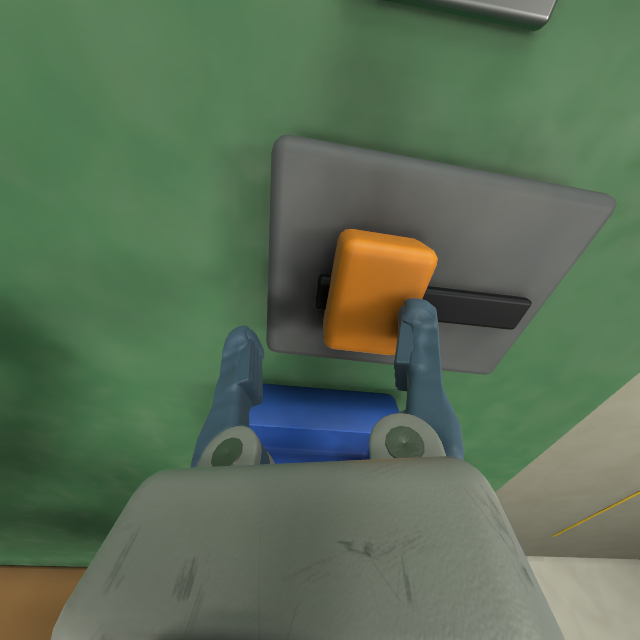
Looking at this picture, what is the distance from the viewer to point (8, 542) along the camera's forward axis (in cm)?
52.2

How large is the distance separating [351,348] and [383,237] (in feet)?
0.19

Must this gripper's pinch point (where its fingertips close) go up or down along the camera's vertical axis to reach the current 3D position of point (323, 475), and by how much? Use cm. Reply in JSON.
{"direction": "down", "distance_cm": 2.4}

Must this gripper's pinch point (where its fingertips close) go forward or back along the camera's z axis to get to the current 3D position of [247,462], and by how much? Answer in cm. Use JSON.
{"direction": "back", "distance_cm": 5.9}

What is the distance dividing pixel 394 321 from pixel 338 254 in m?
0.04

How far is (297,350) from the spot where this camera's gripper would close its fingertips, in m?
0.05

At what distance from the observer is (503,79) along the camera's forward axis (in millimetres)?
123

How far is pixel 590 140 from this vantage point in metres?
0.14

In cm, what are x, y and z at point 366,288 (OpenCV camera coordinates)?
(2.2, -1.5, 10.7)

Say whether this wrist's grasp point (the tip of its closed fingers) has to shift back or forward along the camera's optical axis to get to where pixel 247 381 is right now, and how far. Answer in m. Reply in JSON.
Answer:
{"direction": "back", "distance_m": 0.030}

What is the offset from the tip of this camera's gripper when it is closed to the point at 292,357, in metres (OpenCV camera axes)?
(-0.031, 0.032, 0.105)

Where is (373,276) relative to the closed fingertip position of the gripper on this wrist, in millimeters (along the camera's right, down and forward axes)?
(21, -24, -19)

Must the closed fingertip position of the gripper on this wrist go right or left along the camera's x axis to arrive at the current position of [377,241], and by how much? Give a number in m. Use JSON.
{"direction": "right", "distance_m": 0.022}

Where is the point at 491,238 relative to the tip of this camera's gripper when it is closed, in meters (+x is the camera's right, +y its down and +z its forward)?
(0.089, -0.049, 0.001)

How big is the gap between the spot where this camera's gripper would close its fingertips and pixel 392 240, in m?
0.05

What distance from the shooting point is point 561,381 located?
249 millimetres

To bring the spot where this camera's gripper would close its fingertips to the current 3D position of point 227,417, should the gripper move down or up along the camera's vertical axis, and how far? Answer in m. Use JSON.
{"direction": "down", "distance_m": 0.029}

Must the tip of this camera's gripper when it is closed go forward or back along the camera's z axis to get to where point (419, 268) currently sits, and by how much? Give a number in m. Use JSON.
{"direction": "back", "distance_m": 0.021}

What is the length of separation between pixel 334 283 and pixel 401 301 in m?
0.03

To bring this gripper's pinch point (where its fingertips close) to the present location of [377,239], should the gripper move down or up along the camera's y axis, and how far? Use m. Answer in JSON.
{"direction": "up", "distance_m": 0.041}
